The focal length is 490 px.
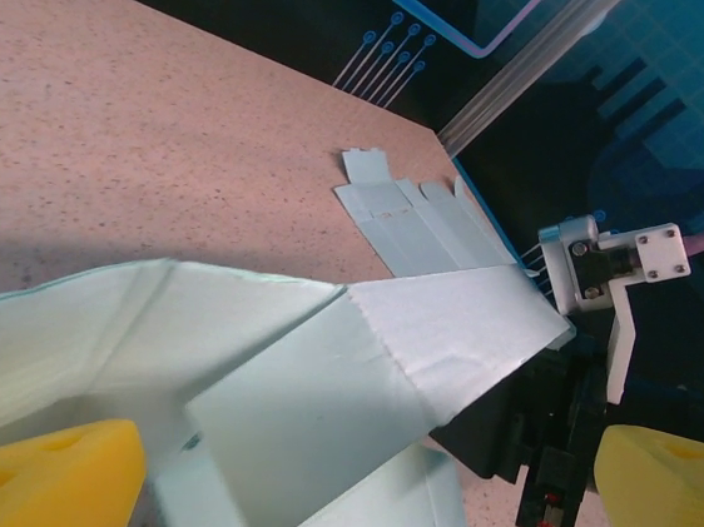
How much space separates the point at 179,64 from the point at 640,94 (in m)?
0.619

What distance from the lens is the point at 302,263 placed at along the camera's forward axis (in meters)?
0.425

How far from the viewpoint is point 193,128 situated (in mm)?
441

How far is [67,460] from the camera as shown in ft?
0.244

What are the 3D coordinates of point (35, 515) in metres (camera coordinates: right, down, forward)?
(-0.043, 0.034, 0.066)

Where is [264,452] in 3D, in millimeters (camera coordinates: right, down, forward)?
(-18, 40, 103)

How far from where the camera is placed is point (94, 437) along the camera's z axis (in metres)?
0.082

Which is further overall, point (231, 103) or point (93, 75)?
point (231, 103)

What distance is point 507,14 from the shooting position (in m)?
0.713

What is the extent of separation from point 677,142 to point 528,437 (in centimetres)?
62.2

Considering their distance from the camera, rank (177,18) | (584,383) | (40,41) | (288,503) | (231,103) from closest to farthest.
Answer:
1. (288,503)
2. (584,383)
3. (40,41)
4. (231,103)
5. (177,18)

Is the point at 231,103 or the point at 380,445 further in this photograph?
the point at 231,103

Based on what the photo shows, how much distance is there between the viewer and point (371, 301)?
11.7 centimetres

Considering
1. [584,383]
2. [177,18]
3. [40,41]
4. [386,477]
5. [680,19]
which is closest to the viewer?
[584,383]

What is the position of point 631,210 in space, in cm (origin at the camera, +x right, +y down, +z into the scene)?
(40.1, -7.5, 68.5)

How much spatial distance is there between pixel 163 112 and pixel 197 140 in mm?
37

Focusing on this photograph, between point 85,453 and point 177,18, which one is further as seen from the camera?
point 177,18

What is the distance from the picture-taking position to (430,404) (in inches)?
4.04

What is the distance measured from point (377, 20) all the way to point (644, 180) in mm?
432

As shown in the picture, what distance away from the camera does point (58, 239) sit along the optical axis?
0.961 ft

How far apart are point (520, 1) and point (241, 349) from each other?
0.767 m

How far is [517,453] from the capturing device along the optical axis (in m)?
0.213

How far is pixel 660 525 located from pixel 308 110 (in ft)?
1.939
